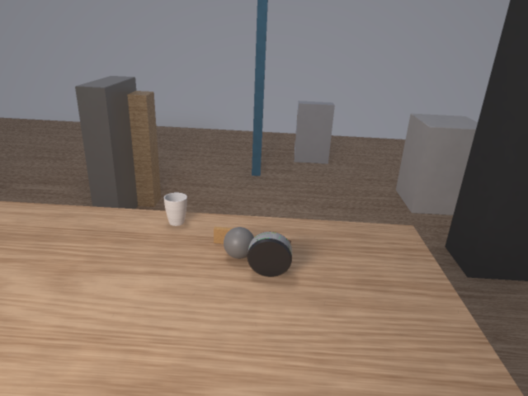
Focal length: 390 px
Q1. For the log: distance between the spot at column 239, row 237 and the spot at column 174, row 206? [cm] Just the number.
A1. 20.7

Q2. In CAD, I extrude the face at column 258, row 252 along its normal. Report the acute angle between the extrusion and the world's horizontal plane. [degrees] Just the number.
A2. 0

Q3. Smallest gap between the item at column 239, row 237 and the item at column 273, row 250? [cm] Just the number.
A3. 1.1

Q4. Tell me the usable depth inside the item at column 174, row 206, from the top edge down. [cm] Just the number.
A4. 6.0

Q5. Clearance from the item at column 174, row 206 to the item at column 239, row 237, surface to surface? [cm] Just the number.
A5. 15.4

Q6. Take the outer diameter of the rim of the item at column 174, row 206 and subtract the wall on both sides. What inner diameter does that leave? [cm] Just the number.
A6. 5.0

